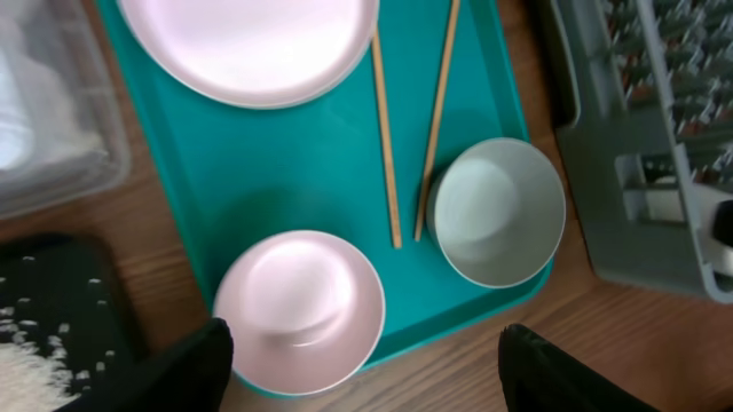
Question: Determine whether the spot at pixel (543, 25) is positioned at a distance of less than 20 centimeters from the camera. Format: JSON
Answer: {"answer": false}

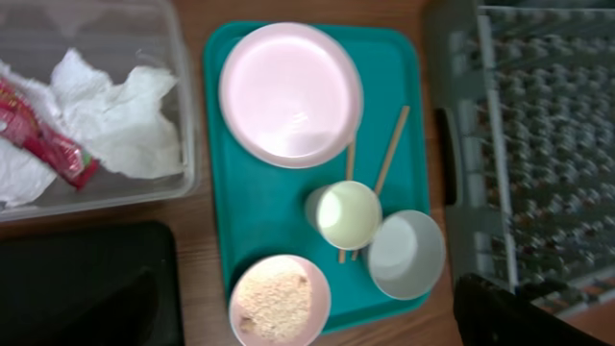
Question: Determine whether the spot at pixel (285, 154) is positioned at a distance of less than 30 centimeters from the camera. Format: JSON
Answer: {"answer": false}

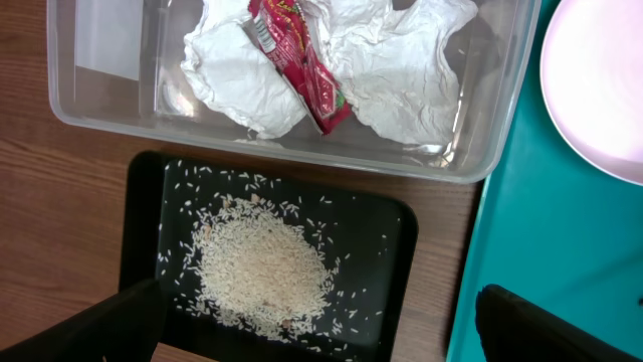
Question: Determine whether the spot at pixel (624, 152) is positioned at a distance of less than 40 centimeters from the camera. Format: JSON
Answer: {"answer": true}

